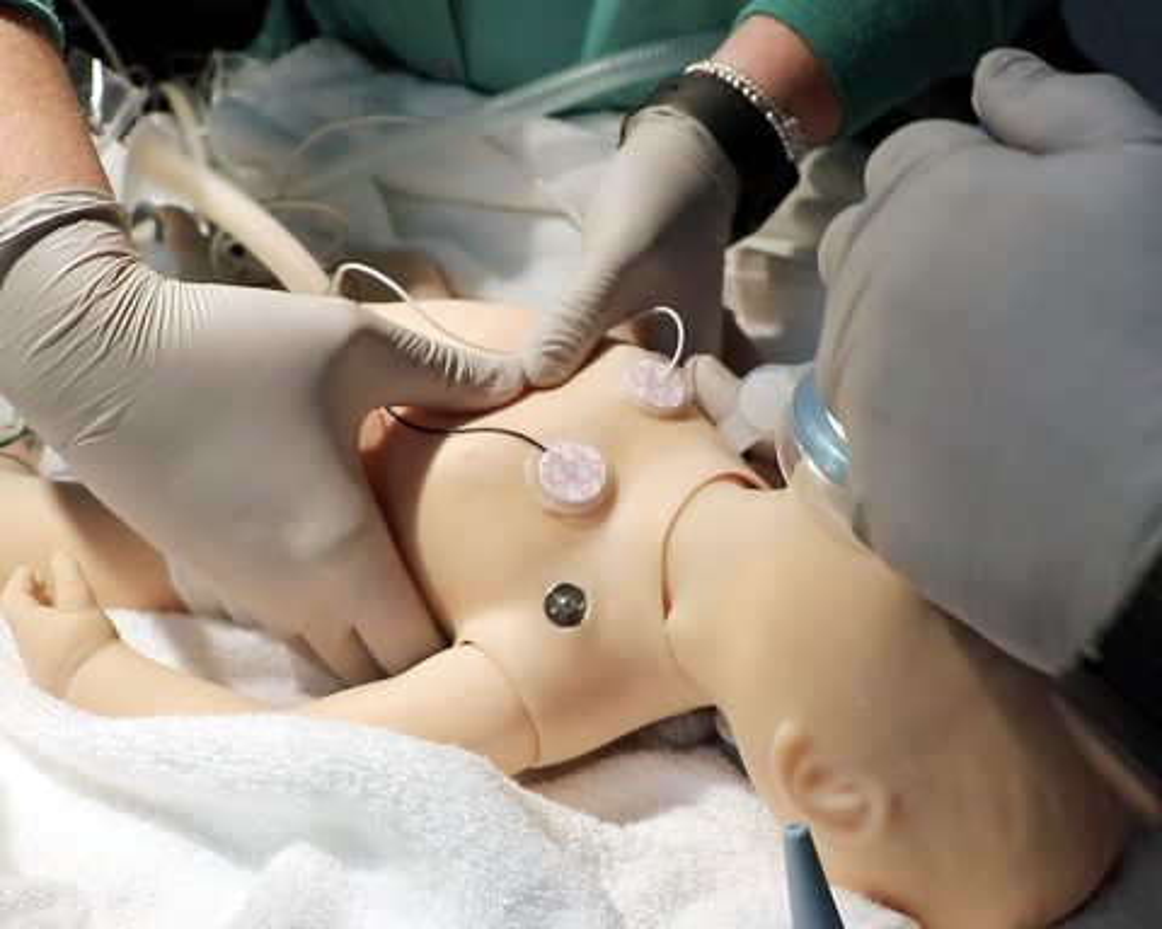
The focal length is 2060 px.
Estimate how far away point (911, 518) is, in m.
0.513
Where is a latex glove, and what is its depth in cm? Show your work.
Location: (645, 245)
Edges: (548, 385), (708, 134)
Size in pixels = sqrt((708 - 548)^2 + (385 - 134)^2) = 298 px
Physical size ≈ 10.5 cm
Distance = focal length * physical size / size in pixels = 2060 * 10.5 / 298 = 72.6 cm
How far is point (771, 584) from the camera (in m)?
0.619
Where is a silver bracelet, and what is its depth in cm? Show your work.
Location: (761, 102)
Edges: (695, 61), (807, 148)
Size in pixels = sqrt((807 - 695)^2 + (148 - 61)^2) = 142 px
Physical size ≈ 5.2 cm
Distance = focal length * physical size / size in pixels = 2060 * 5.2 / 142 = 75.4 cm
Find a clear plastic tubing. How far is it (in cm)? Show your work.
Location: (524, 105)
Edges: (296, 182), (722, 32)
Size in pixels = sqrt((722 - 296)^2 + (182 - 32)^2) = 452 px
Physical size ≈ 17.8 cm
Distance = focal length * physical size / size in pixels = 2060 * 17.8 / 452 = 81.1 cm
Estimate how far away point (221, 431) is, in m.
0.647
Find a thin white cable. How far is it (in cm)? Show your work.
Location: (407, 301)
Edges: (342, 264), (509, 354)
Size in pixels = sqrt((509 - 342)^2 + (354 - 264)^2) = 190 px
Physical size ≈ 6.7 cm
Distance = focal length * physical size / size in pixels = 2060 * 6.7 / 190 = 72.6 cm
